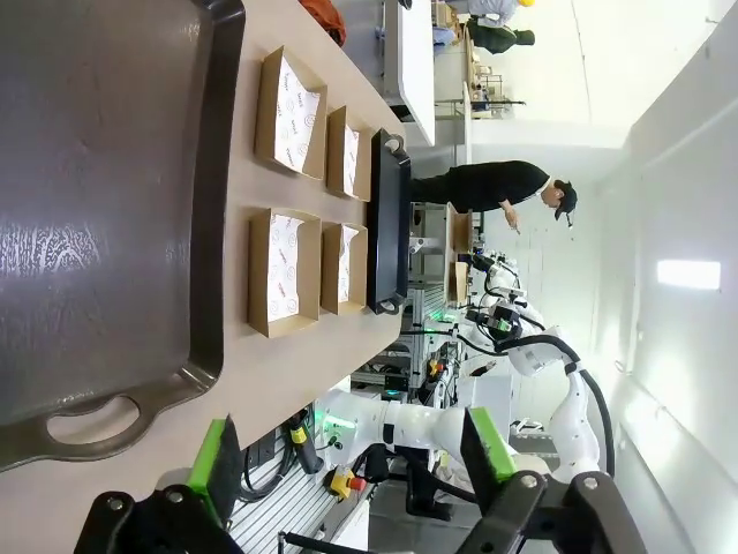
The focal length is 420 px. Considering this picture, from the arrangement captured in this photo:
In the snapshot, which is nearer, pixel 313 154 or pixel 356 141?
pixel 313 154

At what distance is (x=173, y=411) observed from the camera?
34.1cm

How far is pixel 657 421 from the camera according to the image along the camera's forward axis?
2.624m

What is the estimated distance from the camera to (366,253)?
2.612 ft

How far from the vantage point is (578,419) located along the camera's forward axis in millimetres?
905

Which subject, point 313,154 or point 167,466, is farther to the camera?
point 313,154

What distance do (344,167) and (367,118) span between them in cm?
26.5

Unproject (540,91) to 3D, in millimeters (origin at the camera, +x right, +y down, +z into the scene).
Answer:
(1900, -2060, 3853)

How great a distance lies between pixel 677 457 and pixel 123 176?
3.347 m

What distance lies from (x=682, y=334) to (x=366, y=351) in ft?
9.211

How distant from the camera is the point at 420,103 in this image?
1.350 meters

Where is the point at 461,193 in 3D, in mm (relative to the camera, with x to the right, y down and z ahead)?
(592, -544, 2387)

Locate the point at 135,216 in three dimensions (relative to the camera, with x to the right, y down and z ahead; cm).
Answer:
(-17.9, -5.4, 29.5)

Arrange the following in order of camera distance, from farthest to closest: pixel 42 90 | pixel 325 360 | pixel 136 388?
pixel 325 360 → pixel 136 388 → pixel 42 90

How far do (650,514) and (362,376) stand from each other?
2583 millimetres

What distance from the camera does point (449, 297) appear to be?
7.858ft

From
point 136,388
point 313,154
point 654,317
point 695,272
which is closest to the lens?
point 136,388

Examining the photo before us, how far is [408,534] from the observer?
10.703 feet

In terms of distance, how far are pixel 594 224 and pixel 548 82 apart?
5.438 ft

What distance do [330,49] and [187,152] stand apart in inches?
16.82

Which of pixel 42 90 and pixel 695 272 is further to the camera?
pixel 695 272

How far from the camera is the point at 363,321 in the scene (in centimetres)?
88.5

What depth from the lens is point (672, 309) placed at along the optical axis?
8.565 ft
